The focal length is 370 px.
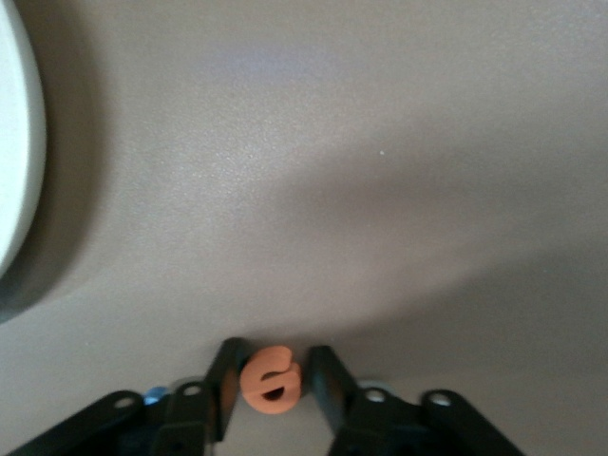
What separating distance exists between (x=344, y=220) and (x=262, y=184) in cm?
3.5

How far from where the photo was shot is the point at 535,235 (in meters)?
0.14

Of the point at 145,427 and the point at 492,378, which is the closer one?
the point at 145,427

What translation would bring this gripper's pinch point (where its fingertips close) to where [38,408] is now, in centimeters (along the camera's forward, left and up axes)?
(1.0, 11.7, -2.6)

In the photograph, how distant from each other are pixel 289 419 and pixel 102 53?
17.2 centimetres

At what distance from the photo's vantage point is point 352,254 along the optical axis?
14.6 cm

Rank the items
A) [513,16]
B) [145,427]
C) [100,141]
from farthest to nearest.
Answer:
1. [100,141]
2. [513,16]
3. [145,427]

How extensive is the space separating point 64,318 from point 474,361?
0.587ft

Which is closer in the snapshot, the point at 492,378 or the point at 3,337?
the point at 492,378

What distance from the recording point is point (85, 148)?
0.502 ft

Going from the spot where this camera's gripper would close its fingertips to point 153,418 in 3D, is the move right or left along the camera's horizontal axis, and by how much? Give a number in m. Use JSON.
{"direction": "left", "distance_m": 0.035}

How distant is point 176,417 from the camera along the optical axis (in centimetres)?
9.9

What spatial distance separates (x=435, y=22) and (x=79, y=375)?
211 millimetres

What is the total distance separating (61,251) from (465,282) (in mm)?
171

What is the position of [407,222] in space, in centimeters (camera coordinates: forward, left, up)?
(14.2, -3.9, 0.3)

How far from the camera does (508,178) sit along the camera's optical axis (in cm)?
13.5

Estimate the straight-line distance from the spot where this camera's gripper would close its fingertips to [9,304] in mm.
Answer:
128

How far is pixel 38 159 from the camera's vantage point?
13.3 centimetres

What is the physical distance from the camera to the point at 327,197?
0.473ft

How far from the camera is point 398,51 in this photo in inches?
5.27

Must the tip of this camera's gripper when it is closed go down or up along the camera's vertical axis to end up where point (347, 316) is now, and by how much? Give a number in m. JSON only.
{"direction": "up", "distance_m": 0.024}

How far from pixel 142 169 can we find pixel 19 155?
0.133ft

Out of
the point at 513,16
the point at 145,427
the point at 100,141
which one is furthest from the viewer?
the point at 100,141

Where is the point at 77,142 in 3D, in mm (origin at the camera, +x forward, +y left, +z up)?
(153, 96, 36)

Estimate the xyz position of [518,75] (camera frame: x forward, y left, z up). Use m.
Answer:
(0.130, -0.076, 0.055)

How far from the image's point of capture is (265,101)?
14.2 centimetres
